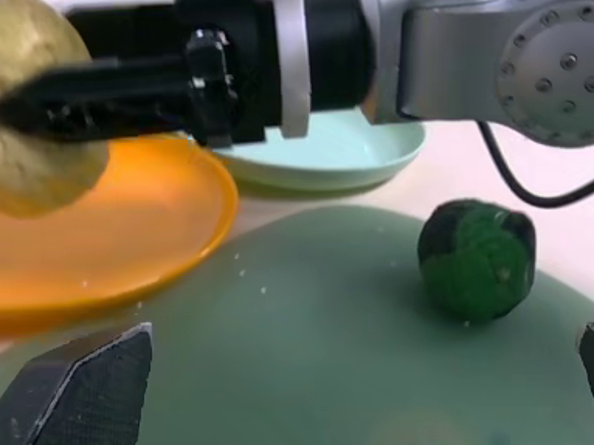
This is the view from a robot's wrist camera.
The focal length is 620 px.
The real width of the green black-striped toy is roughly 5 centimetres.
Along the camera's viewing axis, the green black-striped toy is 27 centimetres out.
